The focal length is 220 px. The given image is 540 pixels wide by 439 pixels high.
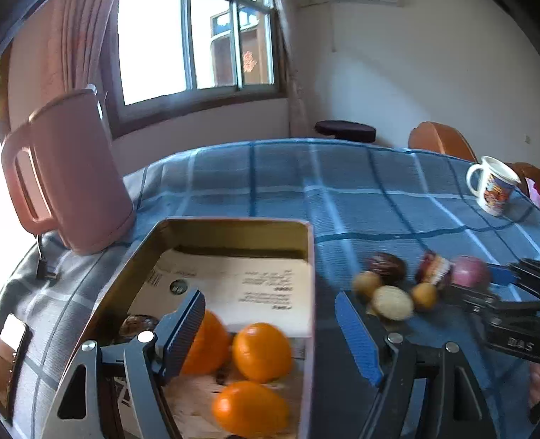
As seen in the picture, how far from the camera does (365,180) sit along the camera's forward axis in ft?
1.085

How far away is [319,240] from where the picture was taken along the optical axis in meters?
0.235

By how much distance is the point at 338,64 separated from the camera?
190.9 cm

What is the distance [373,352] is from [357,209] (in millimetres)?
238

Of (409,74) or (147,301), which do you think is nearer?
(147,301)

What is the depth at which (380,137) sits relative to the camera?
214.9 cm

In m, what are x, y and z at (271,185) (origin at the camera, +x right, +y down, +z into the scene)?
(0.003, -0.051, 0.324)

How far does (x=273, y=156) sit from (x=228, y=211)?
126 mm

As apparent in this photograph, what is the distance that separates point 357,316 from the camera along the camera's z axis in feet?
0.267

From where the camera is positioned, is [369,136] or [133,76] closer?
[133,76]

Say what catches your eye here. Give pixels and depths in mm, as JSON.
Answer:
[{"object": "dark fruit", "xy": [137, 326], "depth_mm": 127}, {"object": "paper-lined tin", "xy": [231, 226], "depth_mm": 203}]

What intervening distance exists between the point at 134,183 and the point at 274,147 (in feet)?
0.902

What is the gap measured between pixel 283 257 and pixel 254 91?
6.311 ft

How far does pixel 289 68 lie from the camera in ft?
6.333

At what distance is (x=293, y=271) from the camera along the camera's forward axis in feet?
0.631

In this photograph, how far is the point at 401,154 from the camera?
0.350 m

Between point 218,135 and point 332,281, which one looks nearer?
point 332,281

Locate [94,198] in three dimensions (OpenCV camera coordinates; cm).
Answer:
(-24.0, -3.4, 22.5)
